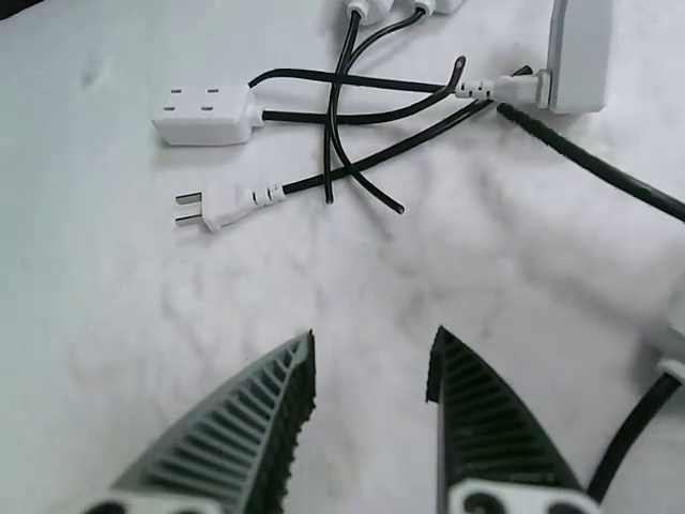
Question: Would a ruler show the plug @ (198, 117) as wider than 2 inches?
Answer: Nope

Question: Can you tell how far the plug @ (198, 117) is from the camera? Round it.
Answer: About 9 inches

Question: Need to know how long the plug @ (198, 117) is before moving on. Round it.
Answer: About 2 inches

